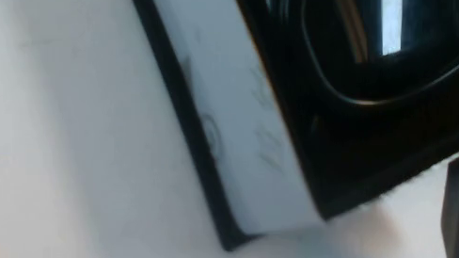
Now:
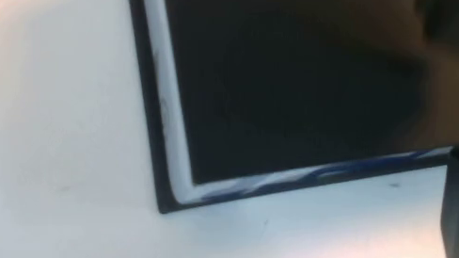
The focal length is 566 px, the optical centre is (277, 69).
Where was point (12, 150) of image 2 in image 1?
out of view
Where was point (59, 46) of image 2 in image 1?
out of view
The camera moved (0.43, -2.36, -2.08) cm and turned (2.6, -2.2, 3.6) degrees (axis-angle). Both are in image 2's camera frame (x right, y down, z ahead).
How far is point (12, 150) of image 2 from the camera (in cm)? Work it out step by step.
In image 1: out of view, so can't triangulate
Depth by eye: about 15.8 cm
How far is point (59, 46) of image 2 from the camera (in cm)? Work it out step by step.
In image 1: out of view, so can't triangulate
Depth by eye: about 17.2 cm
